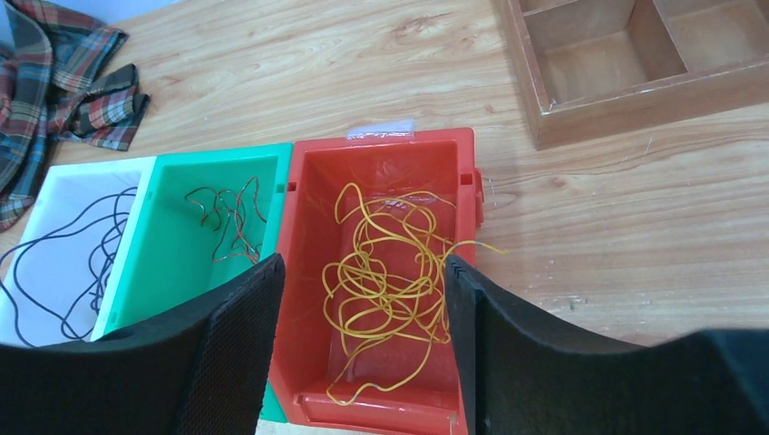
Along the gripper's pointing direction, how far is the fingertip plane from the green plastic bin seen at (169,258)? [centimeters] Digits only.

8.6

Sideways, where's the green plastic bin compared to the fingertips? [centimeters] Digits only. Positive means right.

-15.8

